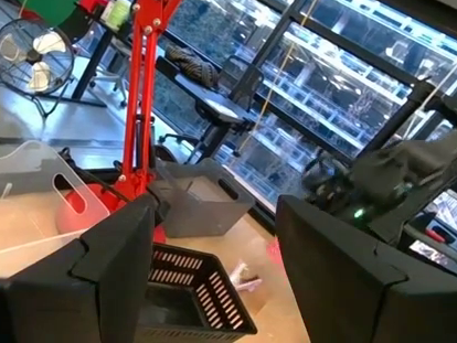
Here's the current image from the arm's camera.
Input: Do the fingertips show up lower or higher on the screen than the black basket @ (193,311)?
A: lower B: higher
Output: B: higher
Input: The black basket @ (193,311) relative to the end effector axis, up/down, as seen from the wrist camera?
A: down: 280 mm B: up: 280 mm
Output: A: down: 280 mm
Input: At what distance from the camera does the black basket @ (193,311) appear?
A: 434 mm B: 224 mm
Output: A: 434 mm
